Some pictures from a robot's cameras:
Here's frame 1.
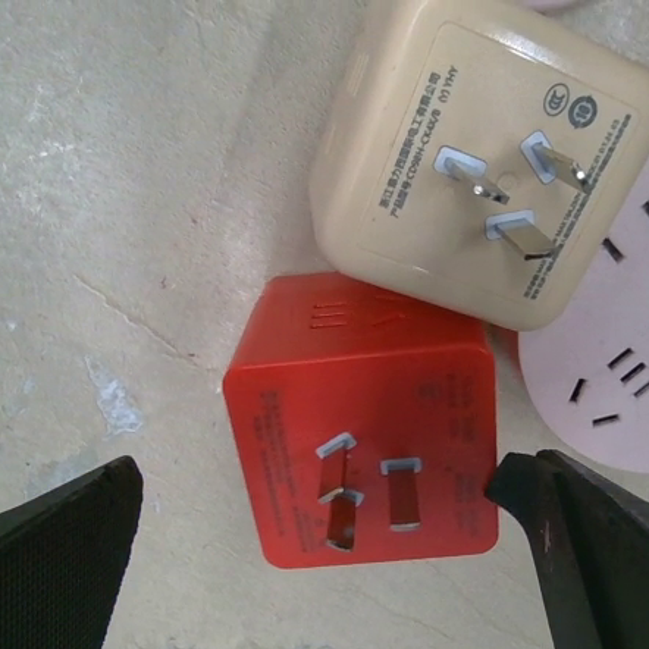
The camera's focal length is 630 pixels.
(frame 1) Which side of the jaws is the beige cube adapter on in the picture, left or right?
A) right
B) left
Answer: A
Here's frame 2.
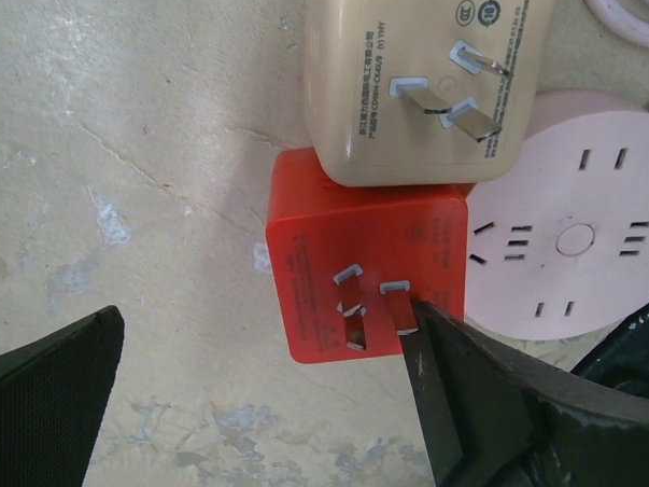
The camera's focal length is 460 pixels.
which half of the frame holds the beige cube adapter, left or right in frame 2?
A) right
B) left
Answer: A
